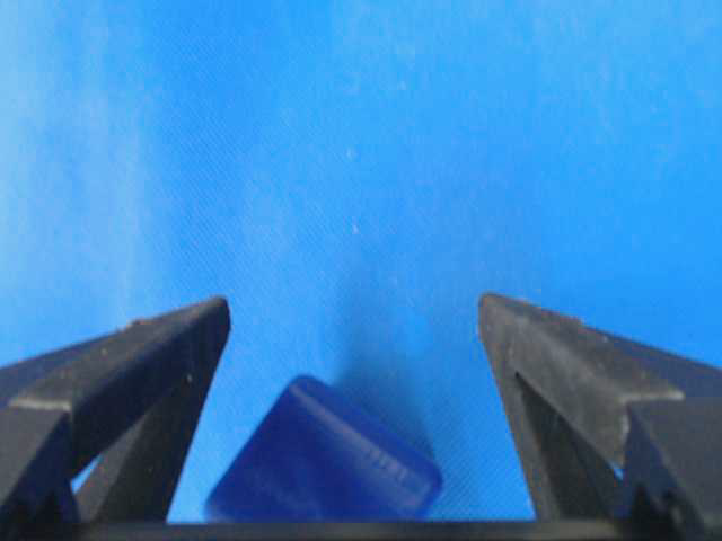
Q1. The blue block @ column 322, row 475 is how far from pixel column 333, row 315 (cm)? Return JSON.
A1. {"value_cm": 5.8}

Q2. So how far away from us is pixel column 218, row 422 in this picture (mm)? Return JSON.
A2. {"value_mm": 201}

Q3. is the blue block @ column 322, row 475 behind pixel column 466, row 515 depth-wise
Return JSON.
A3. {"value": false}

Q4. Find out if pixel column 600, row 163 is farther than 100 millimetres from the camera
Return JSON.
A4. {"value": true}

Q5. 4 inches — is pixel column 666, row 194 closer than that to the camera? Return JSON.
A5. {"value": false}

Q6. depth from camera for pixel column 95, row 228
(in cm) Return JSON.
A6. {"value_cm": 21.6}

